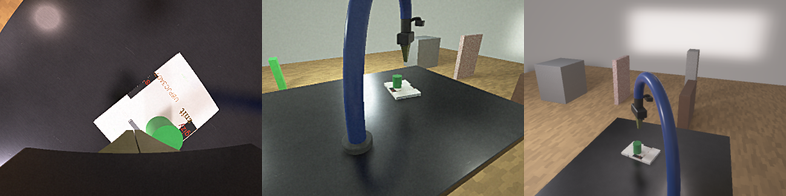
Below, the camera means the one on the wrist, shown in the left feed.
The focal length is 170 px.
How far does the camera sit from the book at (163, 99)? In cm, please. It's 28.8 cm away.
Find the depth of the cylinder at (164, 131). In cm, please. Roughly 23.2 cm from the viewpoint.
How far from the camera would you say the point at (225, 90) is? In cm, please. The camera is 30.3 cm from the point at (225, 90).
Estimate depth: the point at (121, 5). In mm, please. It's 281 mm away.
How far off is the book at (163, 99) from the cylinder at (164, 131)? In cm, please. About 7.2 cm, straight-line.
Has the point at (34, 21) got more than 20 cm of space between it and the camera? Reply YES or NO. YES
